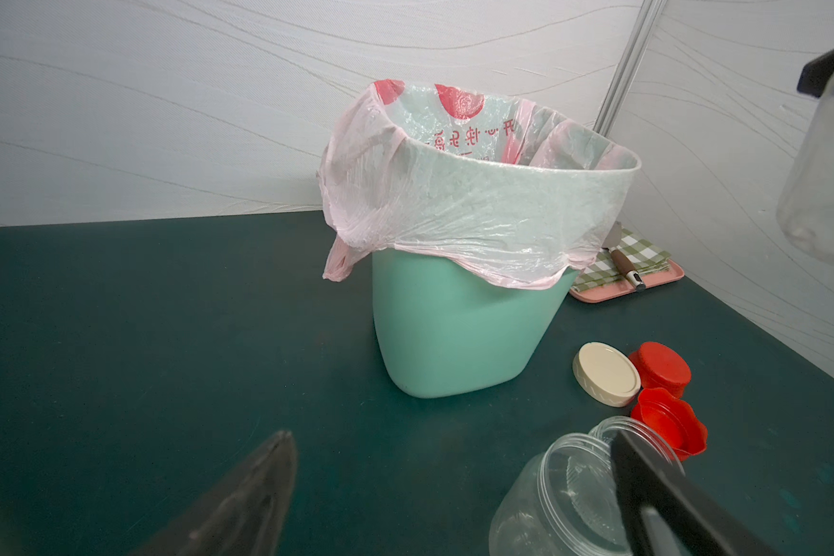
(1) Of the two upright gridlines in a rule-of-thirds overlay, which one, left or right, is closer to the jar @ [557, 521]?
Solution: Right.
(2) If you push the beige lid sideways from its left side, as seen from the camera, does it move away from the gripper or toward the gripper?
Solution: Away from the gripper.
(3) Considering only the beige lid and the jar, is the beige lid in the foreground or the background?
Solution: The background.
(4) If the image is read out row by row starting from the top, is the beige lid reached before the jar?
Solution: Yes.
